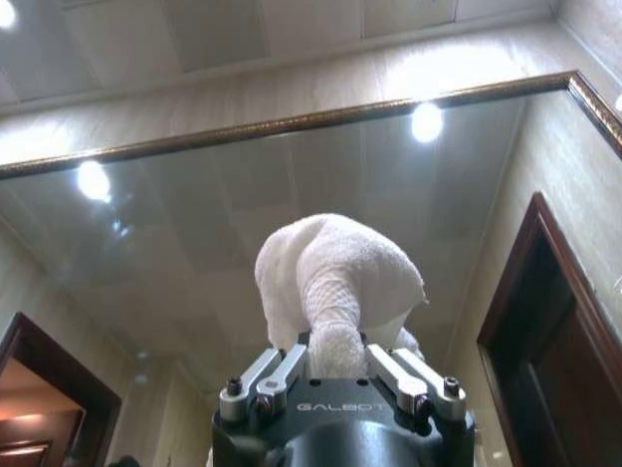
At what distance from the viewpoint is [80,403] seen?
72.37 inches

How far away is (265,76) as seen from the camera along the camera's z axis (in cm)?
101.1

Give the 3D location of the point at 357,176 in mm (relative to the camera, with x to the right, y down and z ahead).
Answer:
(192, -172, 1309)

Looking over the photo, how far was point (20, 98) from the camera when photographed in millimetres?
1103

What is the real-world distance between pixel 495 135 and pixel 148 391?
2.149 m

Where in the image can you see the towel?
[336, 281]

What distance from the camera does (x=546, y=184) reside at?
3.544 ft

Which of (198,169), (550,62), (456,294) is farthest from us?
(456,294)

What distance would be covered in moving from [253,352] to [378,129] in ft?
4.439

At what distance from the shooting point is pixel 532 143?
1139 mm

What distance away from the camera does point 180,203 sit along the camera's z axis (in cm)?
135.3

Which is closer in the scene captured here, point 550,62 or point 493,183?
point 550,62

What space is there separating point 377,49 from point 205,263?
1054 mm

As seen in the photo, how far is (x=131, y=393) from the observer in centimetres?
202.1

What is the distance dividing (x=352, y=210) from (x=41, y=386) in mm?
1771

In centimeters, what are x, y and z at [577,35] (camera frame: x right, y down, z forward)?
(74.2, -41.3, 88.8)

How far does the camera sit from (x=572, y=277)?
965 millimetres

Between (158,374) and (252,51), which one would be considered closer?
(252,51)
